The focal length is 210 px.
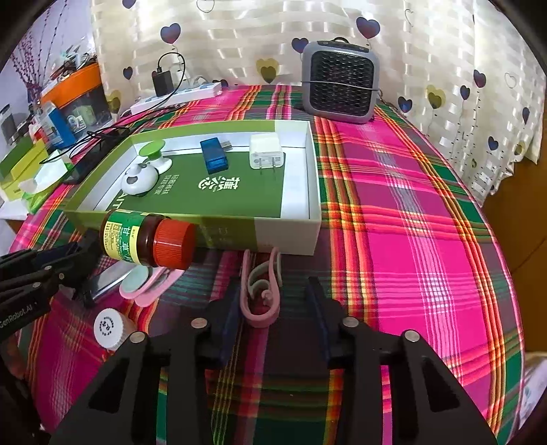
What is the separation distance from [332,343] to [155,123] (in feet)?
1.446

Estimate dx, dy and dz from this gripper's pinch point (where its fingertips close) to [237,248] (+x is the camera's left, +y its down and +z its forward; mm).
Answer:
(25, -24, 12)

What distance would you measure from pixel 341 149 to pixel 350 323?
21.0cm

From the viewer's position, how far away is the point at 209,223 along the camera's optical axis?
0.398ft

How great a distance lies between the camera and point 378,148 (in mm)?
238

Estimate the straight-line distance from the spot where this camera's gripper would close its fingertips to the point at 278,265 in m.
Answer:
0.014

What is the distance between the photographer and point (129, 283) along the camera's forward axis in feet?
0.347

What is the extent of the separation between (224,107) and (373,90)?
0.269 m

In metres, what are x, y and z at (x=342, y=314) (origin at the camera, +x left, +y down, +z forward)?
(-0.031, 0.037, 0.083)

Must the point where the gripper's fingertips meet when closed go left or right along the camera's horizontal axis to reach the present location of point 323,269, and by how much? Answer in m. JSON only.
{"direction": "right", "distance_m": 0.033}

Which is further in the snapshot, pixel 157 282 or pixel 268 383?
pixel 157 282

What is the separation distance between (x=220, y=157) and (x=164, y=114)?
0.990 feet

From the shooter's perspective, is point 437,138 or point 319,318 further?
point 437,138

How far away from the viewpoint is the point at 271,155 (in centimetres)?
19.1

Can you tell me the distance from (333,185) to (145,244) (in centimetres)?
16.0

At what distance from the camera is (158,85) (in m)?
0.385

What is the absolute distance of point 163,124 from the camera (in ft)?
1.029

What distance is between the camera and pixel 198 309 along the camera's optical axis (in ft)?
0.388

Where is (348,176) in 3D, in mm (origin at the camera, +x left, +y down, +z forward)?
(-76, -52, 195)

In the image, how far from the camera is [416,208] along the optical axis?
16.8cm

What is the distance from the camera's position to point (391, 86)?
386 millimetres

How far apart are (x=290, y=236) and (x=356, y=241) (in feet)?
0.184

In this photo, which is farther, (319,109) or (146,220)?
(319,109)

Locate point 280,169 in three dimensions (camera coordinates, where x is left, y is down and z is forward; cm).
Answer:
(-0.8, -5.9, 20.0)

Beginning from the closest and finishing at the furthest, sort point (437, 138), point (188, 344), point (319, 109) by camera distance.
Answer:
point (188, 344) < point (319, 109) < point (437, 138)

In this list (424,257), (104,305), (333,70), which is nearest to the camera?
(104,305)

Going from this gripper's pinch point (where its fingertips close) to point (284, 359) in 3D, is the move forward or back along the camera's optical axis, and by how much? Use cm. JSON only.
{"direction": "back", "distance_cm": 3.0}
